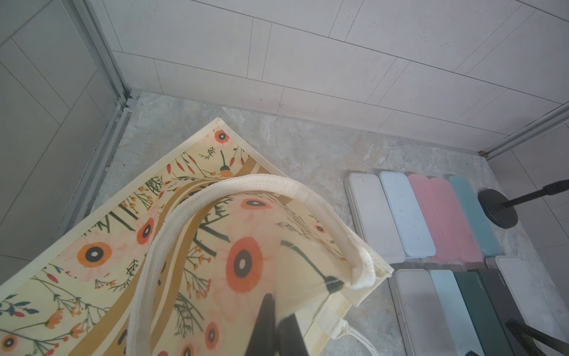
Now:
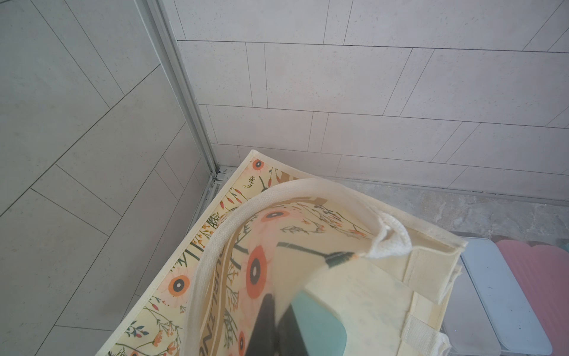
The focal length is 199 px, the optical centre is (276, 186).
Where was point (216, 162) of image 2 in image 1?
[125, 84]
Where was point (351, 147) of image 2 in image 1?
[294, 78]
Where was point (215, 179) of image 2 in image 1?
[124, 106]
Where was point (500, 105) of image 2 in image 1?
[428, 42]
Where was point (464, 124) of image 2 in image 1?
[398, 61]
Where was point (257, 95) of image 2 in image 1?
out of view
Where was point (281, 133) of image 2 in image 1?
[214, 46]
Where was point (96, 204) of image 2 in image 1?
out of view
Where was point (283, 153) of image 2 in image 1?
[217, 78]
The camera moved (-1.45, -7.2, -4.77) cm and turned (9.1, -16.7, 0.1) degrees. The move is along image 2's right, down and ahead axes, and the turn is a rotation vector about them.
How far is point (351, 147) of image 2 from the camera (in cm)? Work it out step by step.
In image 1: (294, 78)
Lens distortion: small, but non-square pixels can throw off triangulation
Depth ≈ 52.3 cm
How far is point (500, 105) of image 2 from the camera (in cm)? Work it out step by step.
In image 1: (428, 42)
Lens distortion: small, but non-square pixels can throw off triangulation
Depth ≈ 39.7 cm
